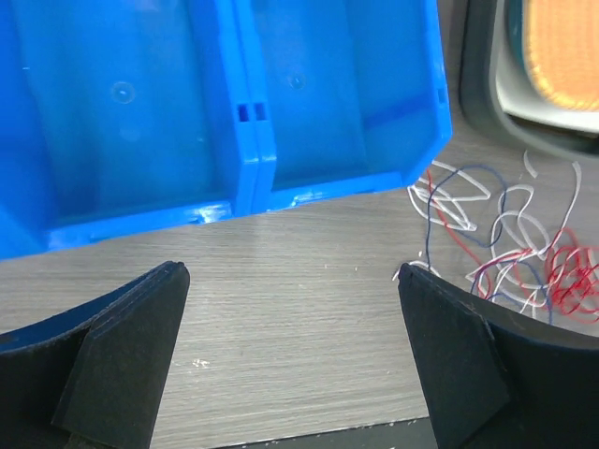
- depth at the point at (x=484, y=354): 8 centimetres.
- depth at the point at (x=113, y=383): 9 centimetres.
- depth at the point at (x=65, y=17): 28 centimetres.
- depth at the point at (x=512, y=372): 7 centimetres.
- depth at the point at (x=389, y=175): 32 centimetres.
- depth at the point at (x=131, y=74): 30 centimetres.
